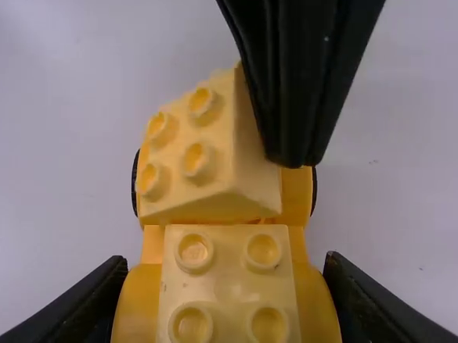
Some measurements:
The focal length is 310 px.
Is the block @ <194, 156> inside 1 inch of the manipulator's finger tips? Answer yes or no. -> no
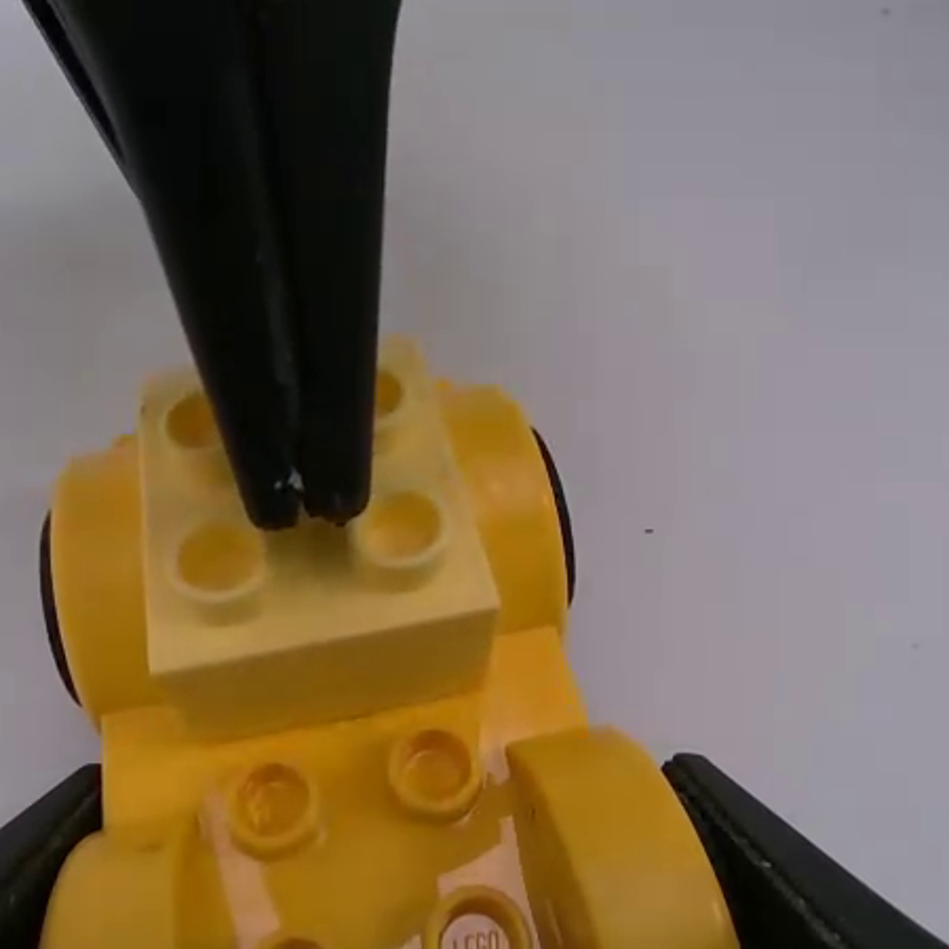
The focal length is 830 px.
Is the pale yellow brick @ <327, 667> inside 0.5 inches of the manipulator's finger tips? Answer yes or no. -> no
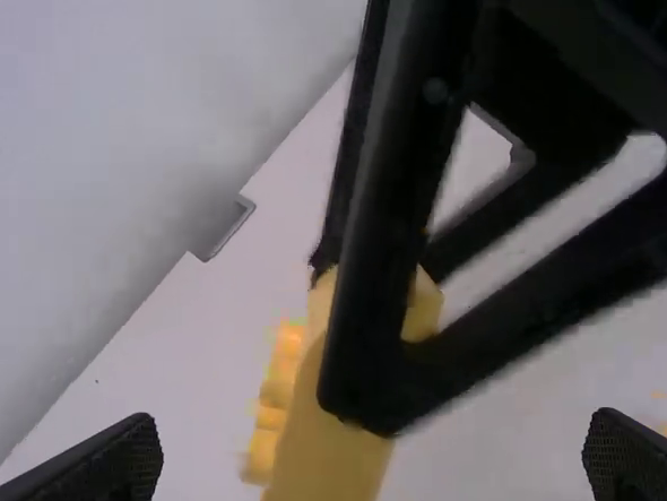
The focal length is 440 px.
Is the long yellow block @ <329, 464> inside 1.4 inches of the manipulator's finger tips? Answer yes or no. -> yes
